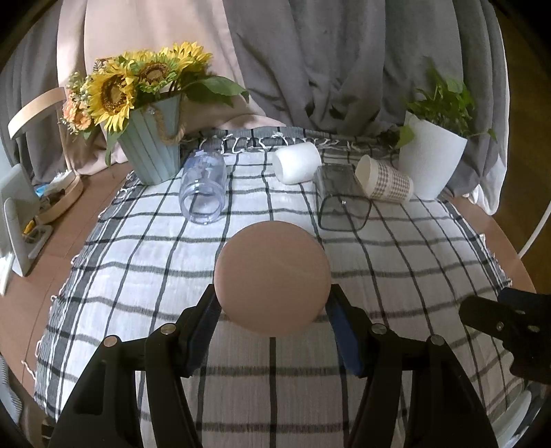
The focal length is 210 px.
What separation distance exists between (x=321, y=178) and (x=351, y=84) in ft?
0.85

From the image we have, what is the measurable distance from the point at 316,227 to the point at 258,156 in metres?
0.23

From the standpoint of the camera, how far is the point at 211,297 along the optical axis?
102mm

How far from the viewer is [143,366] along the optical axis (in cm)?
6.0

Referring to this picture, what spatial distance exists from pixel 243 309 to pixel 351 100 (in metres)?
0.46

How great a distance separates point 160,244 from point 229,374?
0.18m

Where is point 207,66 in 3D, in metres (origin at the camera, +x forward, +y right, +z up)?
(0.330, -0.140, 0.358)

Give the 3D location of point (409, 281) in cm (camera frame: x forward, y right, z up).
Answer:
(21.6, 16.6, -5.7)

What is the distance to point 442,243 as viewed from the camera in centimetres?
25.8

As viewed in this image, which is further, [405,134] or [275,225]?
[405,134]

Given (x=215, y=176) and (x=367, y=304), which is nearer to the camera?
(x=367, y=304)

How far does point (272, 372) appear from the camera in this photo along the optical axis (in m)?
0.15

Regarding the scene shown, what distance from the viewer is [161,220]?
28.8 centimetres

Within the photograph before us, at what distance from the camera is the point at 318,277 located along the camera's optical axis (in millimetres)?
99

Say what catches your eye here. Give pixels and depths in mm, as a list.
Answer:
- white plant pot (430, 159): 290 mm

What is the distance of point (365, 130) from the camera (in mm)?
441

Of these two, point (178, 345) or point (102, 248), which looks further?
point (102, 248)

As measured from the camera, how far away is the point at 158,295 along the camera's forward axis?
200 mm
